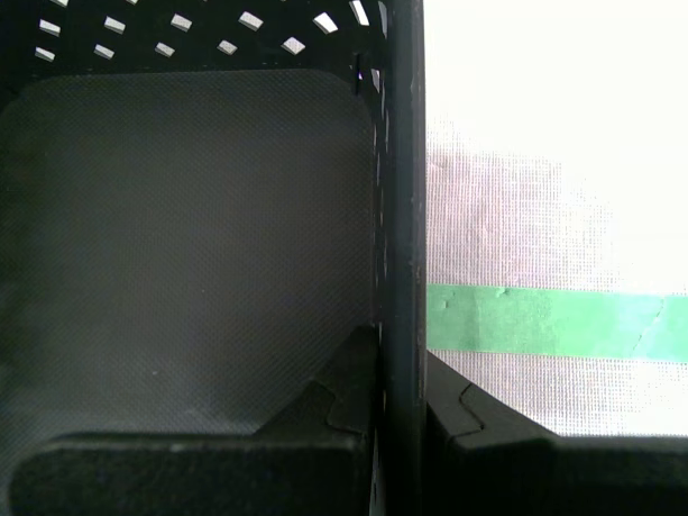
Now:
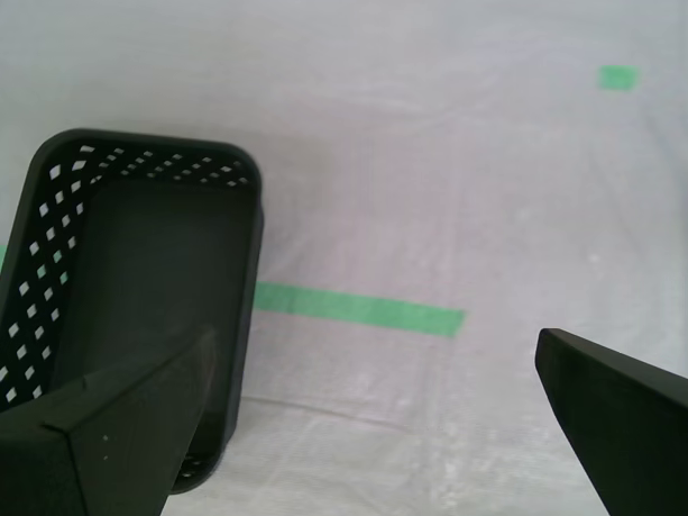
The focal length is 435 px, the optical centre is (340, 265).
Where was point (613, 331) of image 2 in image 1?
out of view
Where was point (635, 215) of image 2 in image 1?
out of view
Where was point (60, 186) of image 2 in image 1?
out of view
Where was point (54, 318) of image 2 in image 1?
out of view
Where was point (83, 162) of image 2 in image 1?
out of view
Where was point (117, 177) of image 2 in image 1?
[34, 69]
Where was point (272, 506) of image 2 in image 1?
out of view
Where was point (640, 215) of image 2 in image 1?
out of view
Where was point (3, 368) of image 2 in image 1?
out of view
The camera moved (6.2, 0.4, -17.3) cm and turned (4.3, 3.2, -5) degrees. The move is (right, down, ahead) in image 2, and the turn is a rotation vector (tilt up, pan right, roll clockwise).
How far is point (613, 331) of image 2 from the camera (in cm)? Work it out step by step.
Same point in image 1: out of view, so can't triangulate
Estimated depth ≈ 30.0 cm
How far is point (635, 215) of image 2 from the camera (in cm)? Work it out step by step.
Same point in image 1: out of view, so can't triangulate
Estimated depth ≈ 31.8 cm
